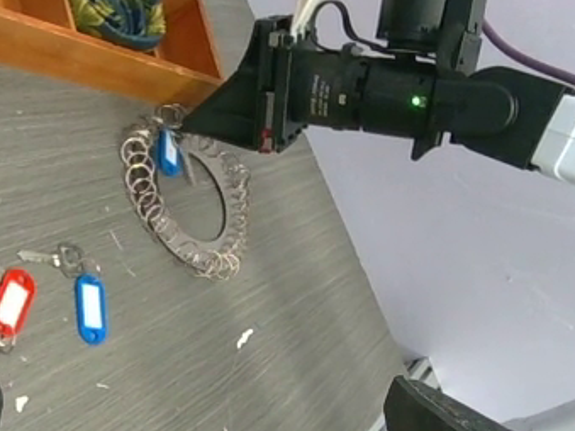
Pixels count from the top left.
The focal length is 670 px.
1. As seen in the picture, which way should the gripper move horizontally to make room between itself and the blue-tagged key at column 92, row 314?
right
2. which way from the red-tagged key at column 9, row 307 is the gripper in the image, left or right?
right
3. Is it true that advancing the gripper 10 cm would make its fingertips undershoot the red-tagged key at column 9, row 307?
Yep.
